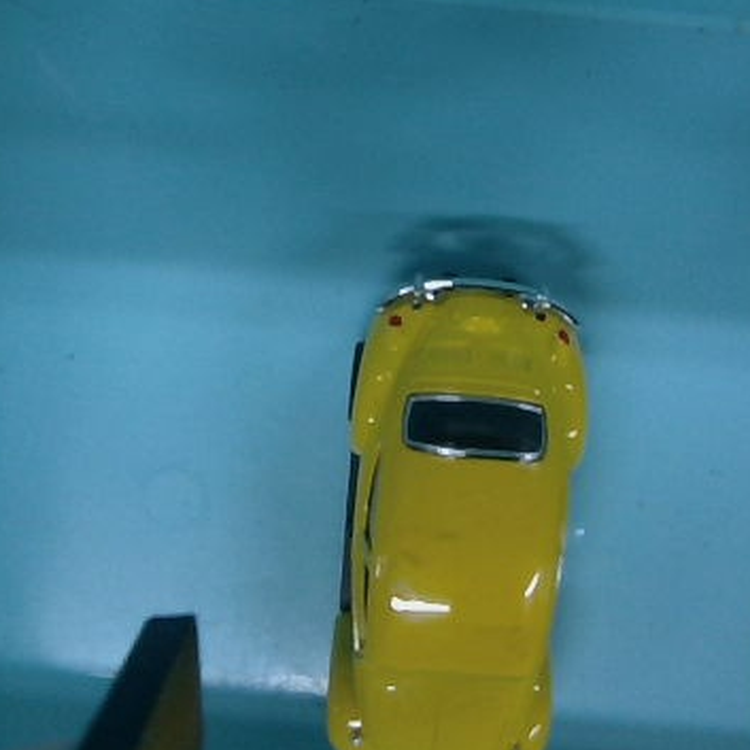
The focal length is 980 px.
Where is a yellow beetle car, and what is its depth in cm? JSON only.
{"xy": [459, 549], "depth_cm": 18.1}
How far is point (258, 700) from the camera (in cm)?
22.8
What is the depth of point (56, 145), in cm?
20.3
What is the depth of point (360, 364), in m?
0.196
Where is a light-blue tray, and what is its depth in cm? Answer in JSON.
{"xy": [103, 411], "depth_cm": 21.5}
